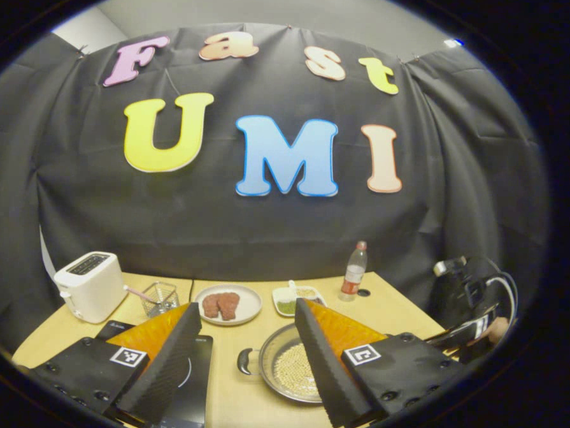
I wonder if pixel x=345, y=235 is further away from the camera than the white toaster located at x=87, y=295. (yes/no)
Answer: yes
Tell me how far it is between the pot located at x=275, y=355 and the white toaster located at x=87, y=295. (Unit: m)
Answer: 0.507 m
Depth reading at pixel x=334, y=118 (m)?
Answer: 0.705 m
